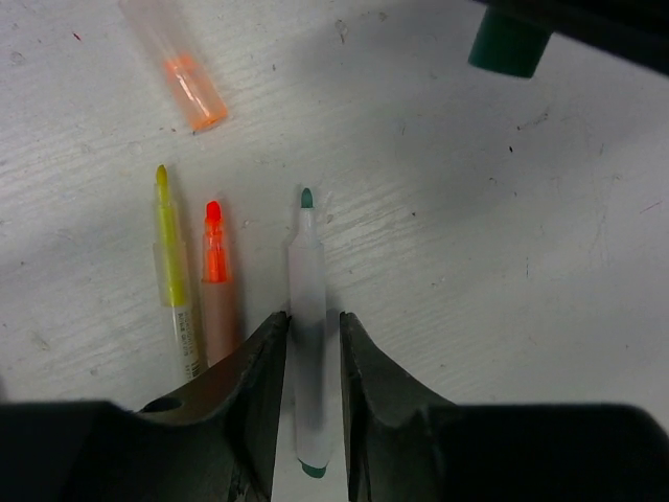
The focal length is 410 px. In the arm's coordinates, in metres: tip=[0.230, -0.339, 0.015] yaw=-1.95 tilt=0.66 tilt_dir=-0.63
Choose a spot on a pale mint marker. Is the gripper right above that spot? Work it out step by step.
Pale mint marker: pixel (305, 251)
Where the gripper would land: (317, 320)
Offset right in the picture ~ -0.004 m
Offset up in the picture ~ 0.025 m
Picture right, in the arm's axes = (cos(yaw), sin(yaw)) = (cos(-1.95), sin(-1.95)) = (-0.370, -0.929)
Picture up, in the arm's axes = (-sin(yaw), cos(yaw)) = (0.929, -0.370)
Move = offset right * picture right + offset up * picture up = -0.004 * (-0.370, -0.929) + 0.025 * (0.929, -0.370) = (0.025, -0.006) m
Target = tip + move = (0.230, -0.339) + (0.025, -0.006) = (0.255, -0.345) m
Length of the move = sqrt(0.025**2 + (-0.006)**2) = 0.026 m
Lined up (within 0.02 m)? 0.026 >= 0.02, so no
